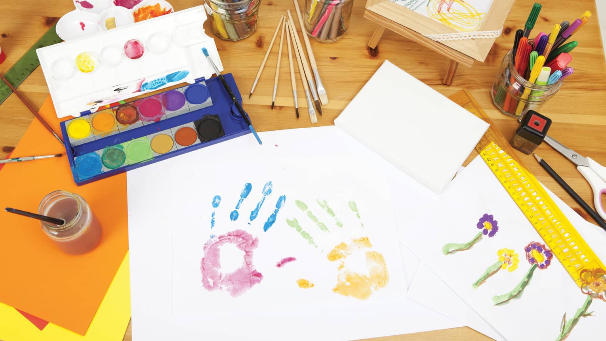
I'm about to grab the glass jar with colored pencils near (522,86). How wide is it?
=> 9.0 centimetres.
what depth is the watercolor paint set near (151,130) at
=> 68.2 centimetres.
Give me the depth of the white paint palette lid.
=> 69.5 centimetres.
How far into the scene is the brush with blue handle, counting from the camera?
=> 67.9 centimetres.
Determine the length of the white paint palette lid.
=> 22.1 centimetres.
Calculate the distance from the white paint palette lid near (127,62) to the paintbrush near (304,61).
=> 23.3 centimetres.
